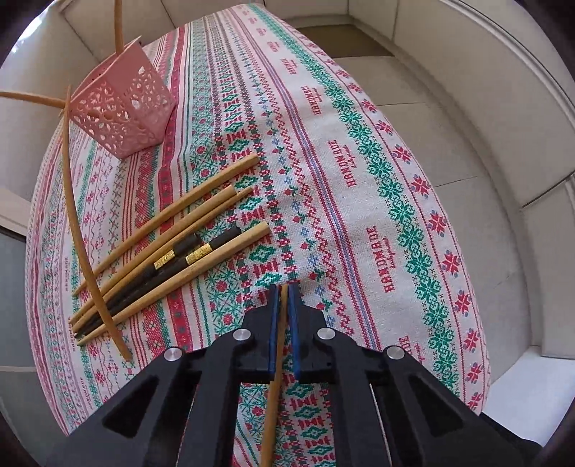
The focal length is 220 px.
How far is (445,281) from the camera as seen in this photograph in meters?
0.111

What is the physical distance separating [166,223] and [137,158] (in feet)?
0.327

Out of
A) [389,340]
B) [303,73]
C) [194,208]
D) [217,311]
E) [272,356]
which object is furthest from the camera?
[303,73]

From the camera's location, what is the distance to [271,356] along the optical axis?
70 mm

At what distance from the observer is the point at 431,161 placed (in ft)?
1.536

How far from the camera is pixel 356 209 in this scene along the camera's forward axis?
13.4 centimetres

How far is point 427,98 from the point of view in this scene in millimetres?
524

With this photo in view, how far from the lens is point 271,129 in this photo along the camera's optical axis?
0.528ft

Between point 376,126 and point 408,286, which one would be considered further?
point 376,126

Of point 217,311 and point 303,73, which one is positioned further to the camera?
point 303,73

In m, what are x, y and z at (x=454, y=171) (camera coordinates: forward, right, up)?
(0.452, 0.465, 0.180)

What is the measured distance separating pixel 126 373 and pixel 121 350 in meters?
0.024

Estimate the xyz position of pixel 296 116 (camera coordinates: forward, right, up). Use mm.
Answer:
(161, 10, 98)

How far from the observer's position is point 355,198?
136 millimetres

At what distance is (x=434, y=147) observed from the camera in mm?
476

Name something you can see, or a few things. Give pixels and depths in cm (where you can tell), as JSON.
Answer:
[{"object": "single wooden chopstick", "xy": [277, 377]}, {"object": "patterned tablecloth", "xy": [359, 180], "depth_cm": 13.9}, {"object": "pink lattice holder", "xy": [122, 111], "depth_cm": 13.1}]

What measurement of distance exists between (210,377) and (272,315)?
4.3 cm

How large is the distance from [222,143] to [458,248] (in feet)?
0.636
